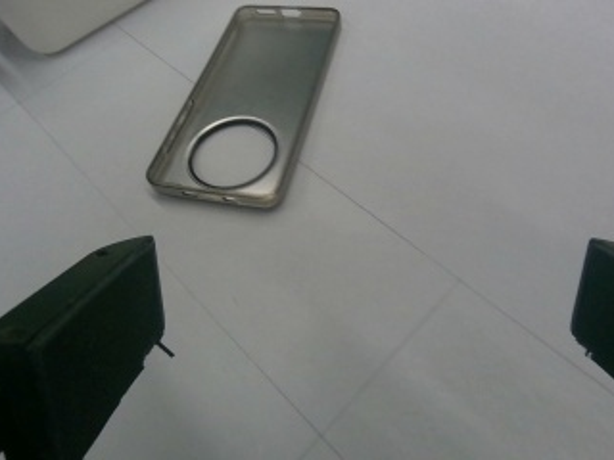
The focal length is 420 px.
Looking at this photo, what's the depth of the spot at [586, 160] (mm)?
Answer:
~214 millimetres
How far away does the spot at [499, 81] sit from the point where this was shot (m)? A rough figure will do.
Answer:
~0.25 metres
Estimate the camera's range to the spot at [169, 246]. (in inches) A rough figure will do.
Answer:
~9 inches
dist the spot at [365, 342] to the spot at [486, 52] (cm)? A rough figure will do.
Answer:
~20 centimetres
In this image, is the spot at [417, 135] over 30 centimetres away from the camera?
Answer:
Nope
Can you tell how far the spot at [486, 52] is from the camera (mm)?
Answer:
~262 millimetres
